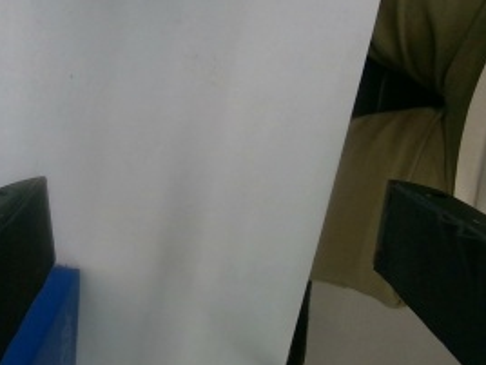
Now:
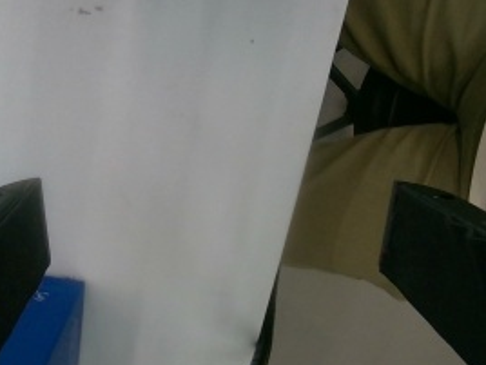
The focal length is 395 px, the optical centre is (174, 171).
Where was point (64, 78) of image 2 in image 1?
[47, 13]
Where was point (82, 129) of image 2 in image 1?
[71, 77]
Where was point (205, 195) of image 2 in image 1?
[226, 156]
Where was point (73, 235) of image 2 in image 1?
[64, 211]
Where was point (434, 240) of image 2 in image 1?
on the gripper
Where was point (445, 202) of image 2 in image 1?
on the gripper
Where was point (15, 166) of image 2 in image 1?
out of view
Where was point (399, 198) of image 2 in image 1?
on the gripper
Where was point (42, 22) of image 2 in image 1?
out of view
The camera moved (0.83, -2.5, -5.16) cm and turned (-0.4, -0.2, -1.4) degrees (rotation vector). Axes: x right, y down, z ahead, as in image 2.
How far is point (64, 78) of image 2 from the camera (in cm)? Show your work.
Same point in image 1: (47, 13)
Lens distortion: small
With the camera's turn undone = (47, 13) rotated by (0.4, 0.2, 1.4) degrees = (52, 7)
Disparity in y = 7 − 78 = -71 px
Pixels from centre = 7 − 171 = -164 px
Depth = (focal length × move down − pixels from centre × move ahead) ÷ disparity = (395 × (-2.5) − (-164) × (-5.16)) ÷ (-71) = (-987.5 − 846.24) ÷ (-71) = -1833.74 ÷ (-71) = 25.8 cm
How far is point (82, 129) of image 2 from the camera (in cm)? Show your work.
Same point in image 1: (71, 77)
Lens distortion: small
With the camera's turn undone = (71, 77) rotated by (0.4, 0.2, 1.4) degrees = (75, 72)
Disparity in y = 72 − 129 = -57 px
Pixels from centre = 72 − 171 = -99 px
Depth = (focal length × move down − pixels from centre × move ahead) ÷ disparity = (395 × (-2.5) − (-99) × (-5.16)) ÷ (-57) = (-987.5 − 510.84) ÷ (-57) = -1498.34 ÷ (-57) = 26.3 cm
